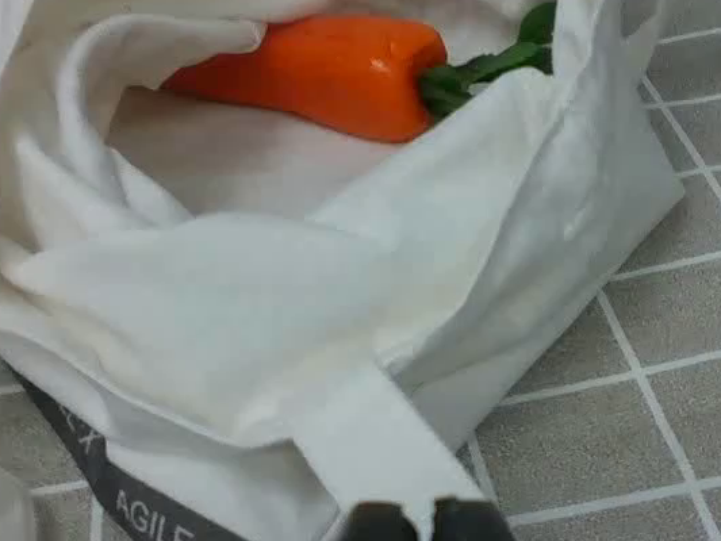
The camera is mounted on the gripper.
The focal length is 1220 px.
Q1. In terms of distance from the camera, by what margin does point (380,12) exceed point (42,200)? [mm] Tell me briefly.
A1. Along the optical axis, point (380,12) is offset behind point (42,200) by 114 millimetres.

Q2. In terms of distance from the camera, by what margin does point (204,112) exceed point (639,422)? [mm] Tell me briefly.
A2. Along the optical axis, point (204,112) is offset behind point (639,422) by 119 millimetres.

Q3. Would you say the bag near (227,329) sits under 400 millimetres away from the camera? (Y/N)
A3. Y

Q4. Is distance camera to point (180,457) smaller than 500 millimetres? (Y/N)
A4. Y

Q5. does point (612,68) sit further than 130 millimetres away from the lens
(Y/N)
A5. Y

